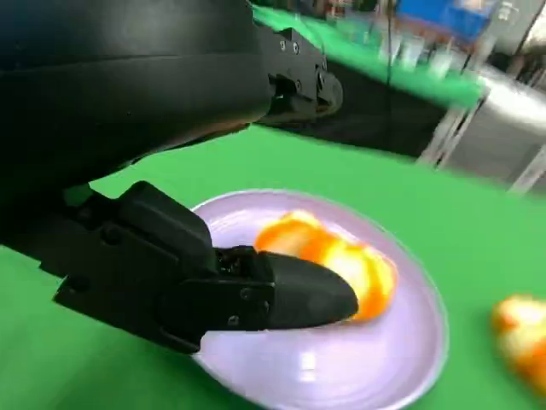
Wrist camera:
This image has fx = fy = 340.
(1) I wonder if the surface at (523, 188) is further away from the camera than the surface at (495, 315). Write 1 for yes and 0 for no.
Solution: 1
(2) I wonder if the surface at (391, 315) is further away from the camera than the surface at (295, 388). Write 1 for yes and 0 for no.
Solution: 1
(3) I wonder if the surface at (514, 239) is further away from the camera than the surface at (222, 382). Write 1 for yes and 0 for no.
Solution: 1
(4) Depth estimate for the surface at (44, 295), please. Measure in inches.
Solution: 7.8 inches
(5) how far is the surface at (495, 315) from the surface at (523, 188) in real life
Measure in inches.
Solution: 43.3 inches
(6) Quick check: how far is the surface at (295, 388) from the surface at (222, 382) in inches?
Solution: 1.9 inches
